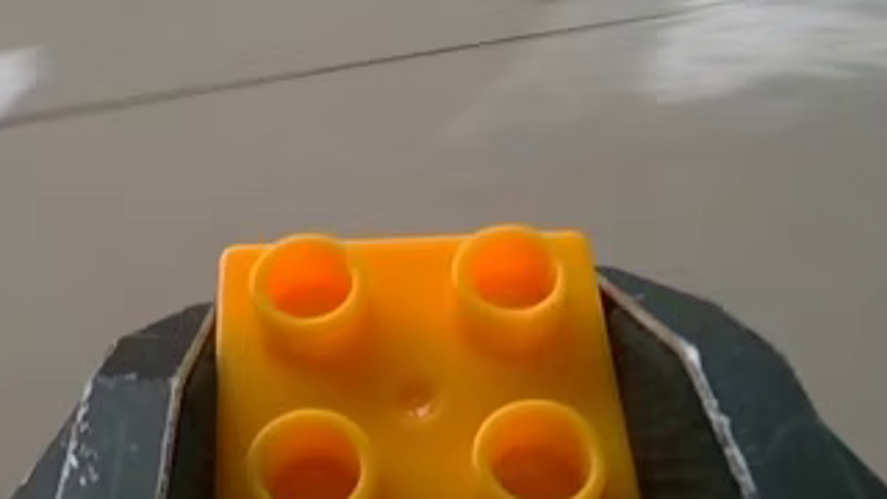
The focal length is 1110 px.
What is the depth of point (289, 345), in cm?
8.7
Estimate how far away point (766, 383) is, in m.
0.073
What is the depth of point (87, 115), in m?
0.197
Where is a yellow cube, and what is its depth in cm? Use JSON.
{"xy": [425, 467], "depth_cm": 8.2}
